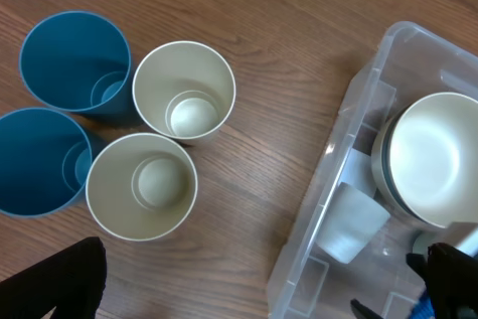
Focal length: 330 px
Which direction, right or left, would a robot push the container seen at (419, 66) to get it to the dark blue cup seen at (76, 70)? Answer in JSON. Answer: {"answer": "left"}
From the camera's view, compared with the container seen at (419, 66), is the beige tapered cup seen at (183, 78) right or left? Answer in JSON. Answer: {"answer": "left"}
